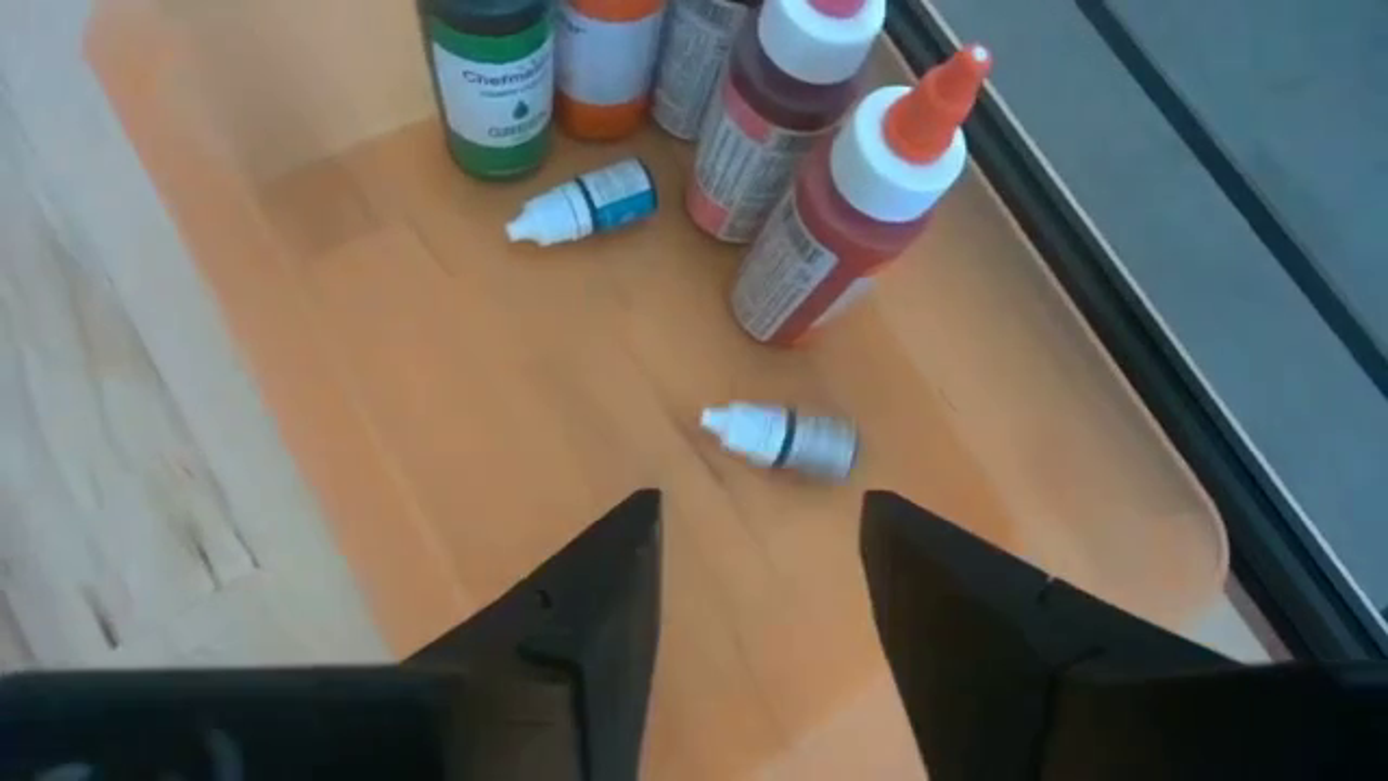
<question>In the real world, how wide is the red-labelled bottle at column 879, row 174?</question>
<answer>A gripper closing on the red-labelled bottle at column 879, row 174 needs an opening of about 1.3 in.</answer>
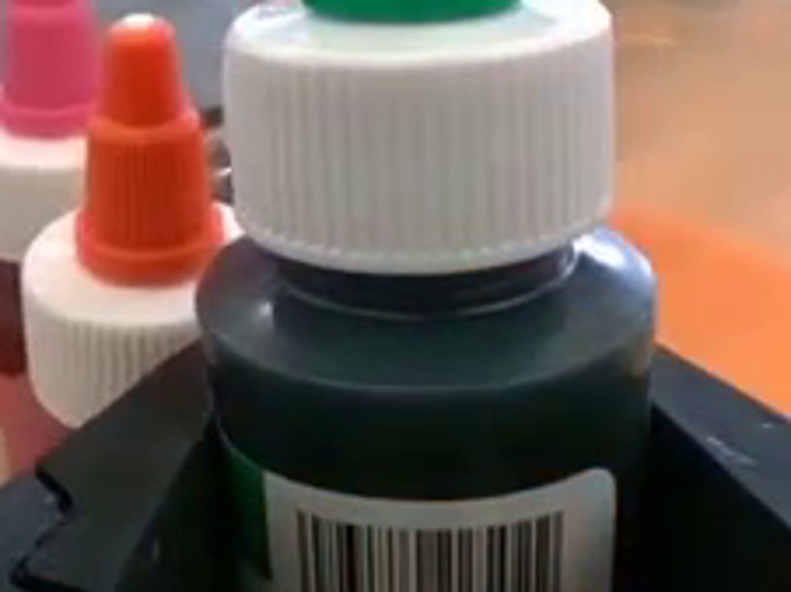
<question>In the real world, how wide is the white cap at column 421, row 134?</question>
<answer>A gripper closing on the white cap at column 421, row 134 needs an opening of about 0.6 in.</answer>
